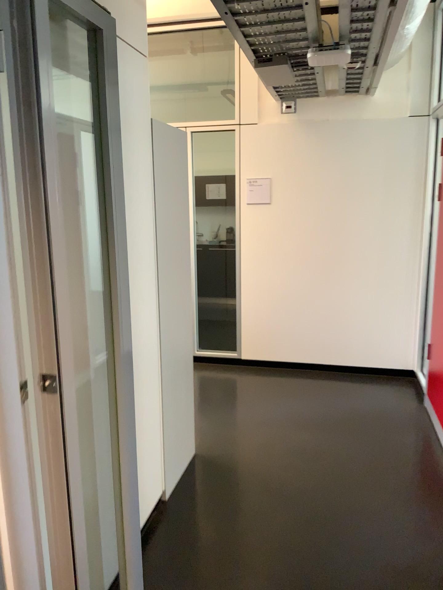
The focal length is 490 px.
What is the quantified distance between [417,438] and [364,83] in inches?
93.7

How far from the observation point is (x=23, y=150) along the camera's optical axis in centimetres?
119

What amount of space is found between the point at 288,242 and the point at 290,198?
1.24 ft

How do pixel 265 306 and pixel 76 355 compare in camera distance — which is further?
pixel 265 306

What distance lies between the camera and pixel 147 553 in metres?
2.13

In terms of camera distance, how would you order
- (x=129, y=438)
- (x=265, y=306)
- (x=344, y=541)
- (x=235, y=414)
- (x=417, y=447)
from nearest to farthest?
(x=129, y=438) < (x=344, y=541) < (x=417, y=447) < (x=235, y=414) < (x=265, y=306)

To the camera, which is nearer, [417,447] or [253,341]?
[417,447]

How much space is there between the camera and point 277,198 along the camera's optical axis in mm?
4246

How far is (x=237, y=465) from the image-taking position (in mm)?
2842

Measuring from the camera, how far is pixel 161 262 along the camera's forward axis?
2.50 metres

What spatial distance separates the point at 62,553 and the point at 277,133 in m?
3.55

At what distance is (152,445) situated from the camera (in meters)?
2.29

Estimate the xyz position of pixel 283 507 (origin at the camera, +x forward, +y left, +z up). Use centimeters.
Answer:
(245, -32, -109)

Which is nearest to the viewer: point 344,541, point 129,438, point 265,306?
point 129,438

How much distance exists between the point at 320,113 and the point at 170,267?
2.29m

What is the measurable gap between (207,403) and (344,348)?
139cm

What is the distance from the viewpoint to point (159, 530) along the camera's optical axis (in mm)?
2293

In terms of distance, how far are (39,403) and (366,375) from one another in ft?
11.6

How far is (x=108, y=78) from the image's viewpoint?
5.18 ft

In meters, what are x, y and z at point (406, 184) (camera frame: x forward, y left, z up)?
(3.98, -1.51, 0.85)

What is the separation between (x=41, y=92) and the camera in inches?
47.6

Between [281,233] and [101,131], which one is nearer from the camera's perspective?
[101,131]

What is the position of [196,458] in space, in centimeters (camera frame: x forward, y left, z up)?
(294, 15, -102)
